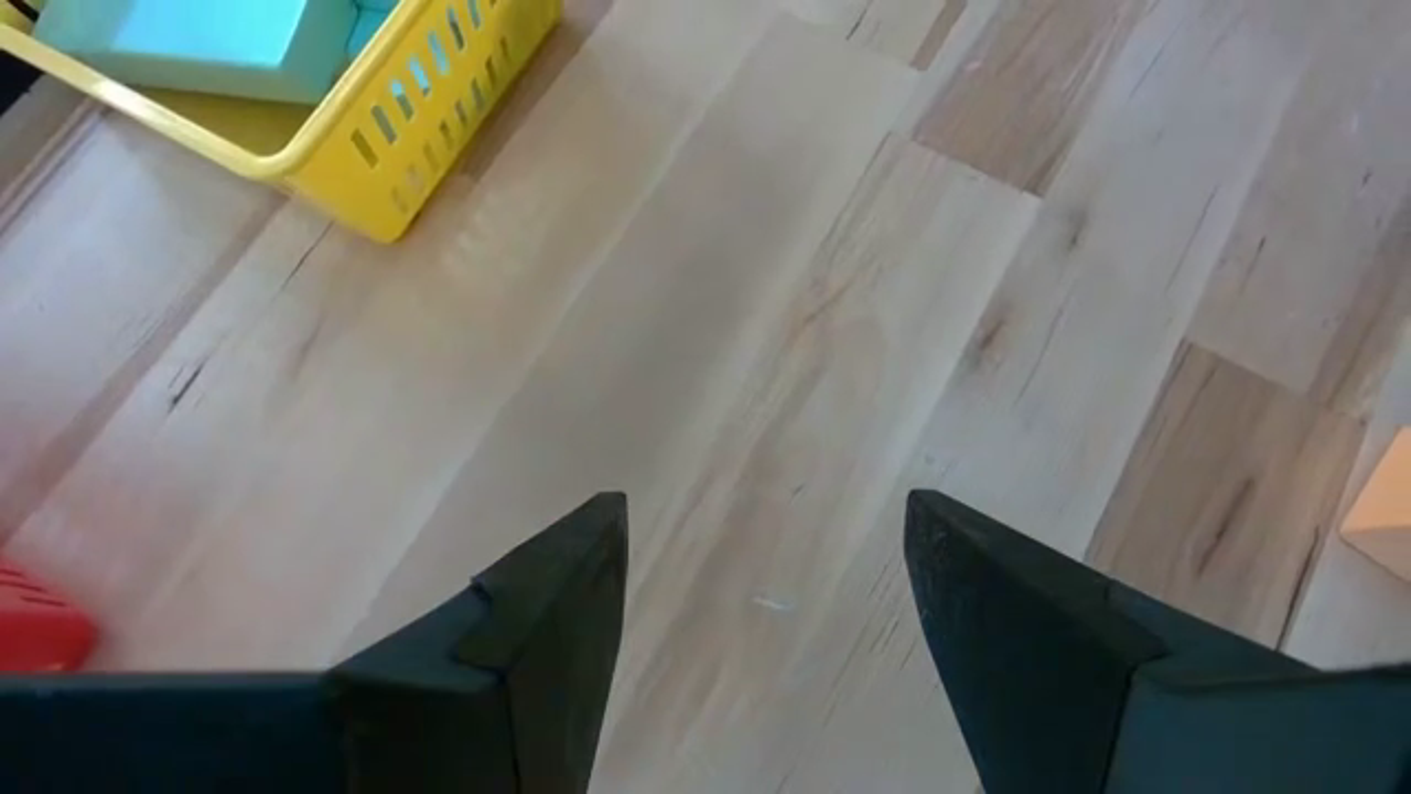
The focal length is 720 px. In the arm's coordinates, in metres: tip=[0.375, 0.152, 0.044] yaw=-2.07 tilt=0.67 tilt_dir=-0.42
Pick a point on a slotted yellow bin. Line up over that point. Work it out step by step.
Slotted yellow bin: at (389, 133)
Going straight down, the gripper lands at: (771, 564)
Gap right in the picture: about -0.083 m
Gap up in the picture: about 0.091 m
Picture right, in the arm's axes = (cos(yaw), sin(yaw)) = (cos(-2.07), sin(-2.07)) = (-0.479, -0.878)
Picture up, in the arm's axes = (-sin(yaw), cos(yaw)) = (0.878, -0.479)
Move = gap right * picture right + gap up * picture up = -0.083 * (-0.479, -0.878) + 0.091 * (0.878, -0.479) = (0.120, 0.029) m
New position = tip + move = (0.375, 0.152) + (0.120, 0.029) = (0.495, 0.181) m
Length of the move = sqrt(0.120^2 + 0.029^2) = 0.123 m
Already lined up (within 0.02 m)? 0.123 >= 0.02, so no
